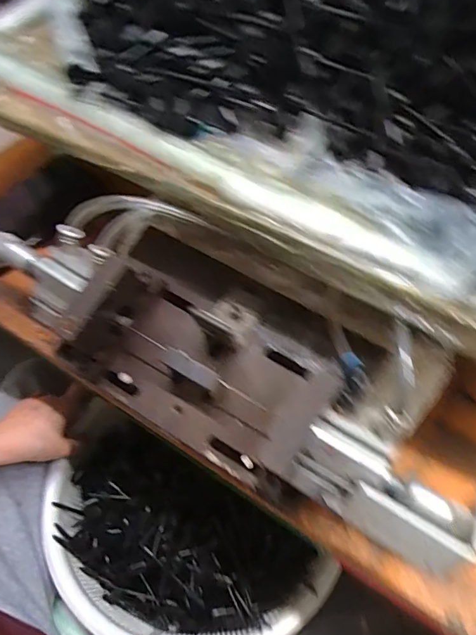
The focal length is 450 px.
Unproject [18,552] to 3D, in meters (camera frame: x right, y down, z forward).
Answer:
(-0.229, 0.246, 0.449)

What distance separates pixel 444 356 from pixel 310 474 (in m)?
0.161

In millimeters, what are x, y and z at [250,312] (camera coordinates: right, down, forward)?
(10, -3, 370)

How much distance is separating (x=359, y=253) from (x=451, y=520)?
17.9 cm

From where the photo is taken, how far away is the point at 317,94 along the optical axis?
410mm

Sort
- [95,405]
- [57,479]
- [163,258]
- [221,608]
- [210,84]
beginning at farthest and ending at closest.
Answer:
[95,405] > [57,479] > [221,608] > [163,258] > [210,84]

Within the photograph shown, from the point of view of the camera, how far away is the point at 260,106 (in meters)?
0.362

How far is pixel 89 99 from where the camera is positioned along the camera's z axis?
38.5 cm

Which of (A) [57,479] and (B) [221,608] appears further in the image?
(A) [57,479]

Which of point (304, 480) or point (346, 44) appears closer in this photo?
point (304, 480)

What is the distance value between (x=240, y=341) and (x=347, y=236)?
4.78 inches

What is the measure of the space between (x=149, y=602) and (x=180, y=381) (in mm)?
312

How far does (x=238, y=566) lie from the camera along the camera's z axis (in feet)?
1.516

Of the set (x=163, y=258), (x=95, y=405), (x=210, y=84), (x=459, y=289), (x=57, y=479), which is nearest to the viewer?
(x=459, y=289)

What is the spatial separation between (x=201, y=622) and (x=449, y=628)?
0.278 metres

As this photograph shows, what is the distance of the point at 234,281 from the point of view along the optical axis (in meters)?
0.394

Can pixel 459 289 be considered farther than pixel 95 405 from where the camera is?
No

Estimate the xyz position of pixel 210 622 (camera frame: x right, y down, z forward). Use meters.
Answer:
(-0.031, 0.335, 0.456)

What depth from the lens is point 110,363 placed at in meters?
0.376

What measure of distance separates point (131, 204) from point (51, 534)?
37.3 centimetres

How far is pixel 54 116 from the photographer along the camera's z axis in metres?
0.379

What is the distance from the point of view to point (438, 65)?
0.364 meters

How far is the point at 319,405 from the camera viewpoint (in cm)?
28.4
